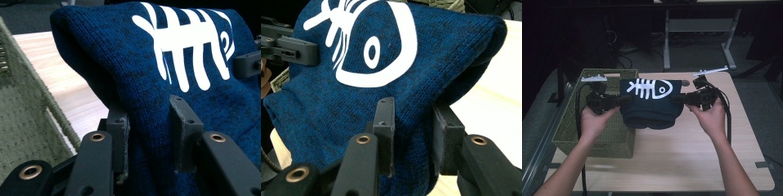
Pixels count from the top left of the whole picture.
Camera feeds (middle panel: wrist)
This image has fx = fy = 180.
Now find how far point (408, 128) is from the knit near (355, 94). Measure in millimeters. 63
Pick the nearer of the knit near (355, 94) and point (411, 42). point (411, 42)
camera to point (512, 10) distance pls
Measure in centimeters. 138.0
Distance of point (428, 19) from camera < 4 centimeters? no
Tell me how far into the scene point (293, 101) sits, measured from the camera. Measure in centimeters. 18.8
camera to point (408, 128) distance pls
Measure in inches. 3.3
